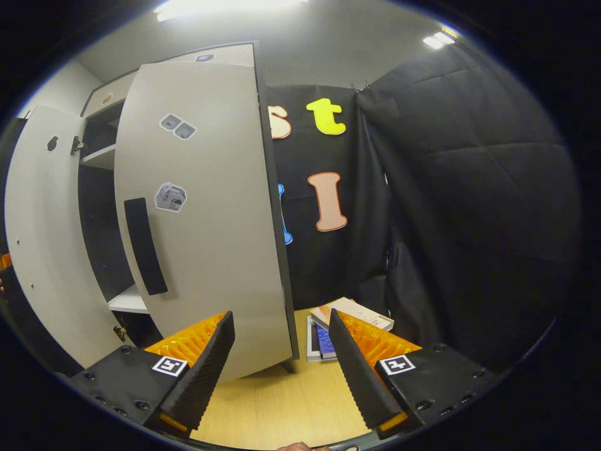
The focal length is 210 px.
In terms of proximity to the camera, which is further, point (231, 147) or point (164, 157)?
point (231, 147)

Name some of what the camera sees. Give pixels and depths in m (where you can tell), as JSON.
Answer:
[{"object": "long dark handle", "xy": [145, 245], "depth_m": 0.217}, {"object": "white shelf", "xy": [127, 302], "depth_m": 0.323}, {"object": "floor", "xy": [280, 407]}]

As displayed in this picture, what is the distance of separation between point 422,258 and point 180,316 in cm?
93.6

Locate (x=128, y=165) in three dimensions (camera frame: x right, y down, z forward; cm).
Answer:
(-26.3, -11.1, 21.1)

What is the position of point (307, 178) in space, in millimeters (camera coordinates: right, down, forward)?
(33, -241, 894)

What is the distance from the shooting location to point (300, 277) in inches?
35.61

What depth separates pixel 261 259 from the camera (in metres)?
0.350

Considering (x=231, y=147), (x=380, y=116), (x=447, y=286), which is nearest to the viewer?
(x=231, y=147)

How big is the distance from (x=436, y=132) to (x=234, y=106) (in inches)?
27.15

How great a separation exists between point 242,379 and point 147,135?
28.33 inches

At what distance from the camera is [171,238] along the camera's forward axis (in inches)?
10.47

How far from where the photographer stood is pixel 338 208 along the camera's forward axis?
3.124ft

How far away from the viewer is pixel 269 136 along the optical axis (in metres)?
0.334

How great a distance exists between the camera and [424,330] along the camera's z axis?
731mm

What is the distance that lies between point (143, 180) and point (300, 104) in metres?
0.954

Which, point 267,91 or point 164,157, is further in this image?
point 267,91

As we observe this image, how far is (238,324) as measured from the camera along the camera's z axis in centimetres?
33.5

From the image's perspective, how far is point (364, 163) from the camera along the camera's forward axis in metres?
0.970
